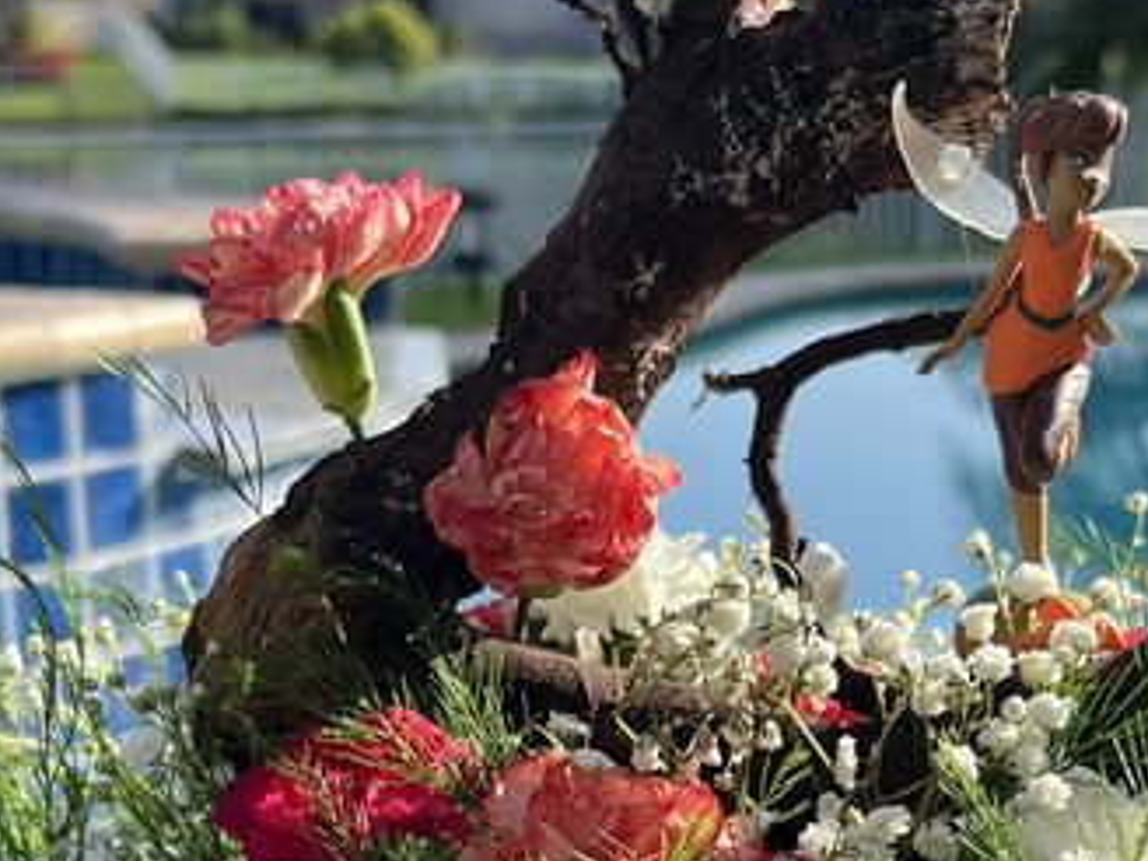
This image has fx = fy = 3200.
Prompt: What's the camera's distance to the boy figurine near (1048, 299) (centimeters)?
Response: 55.9cm

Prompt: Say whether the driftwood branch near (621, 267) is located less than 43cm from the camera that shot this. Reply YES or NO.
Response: NO

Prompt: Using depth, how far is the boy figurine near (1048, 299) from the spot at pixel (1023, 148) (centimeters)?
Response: 2.7cm

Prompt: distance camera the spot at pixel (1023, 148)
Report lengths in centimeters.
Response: 56.3cm

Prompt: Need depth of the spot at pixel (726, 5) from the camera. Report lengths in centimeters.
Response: 56.5cm

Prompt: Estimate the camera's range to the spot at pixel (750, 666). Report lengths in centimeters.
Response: 52.9cm

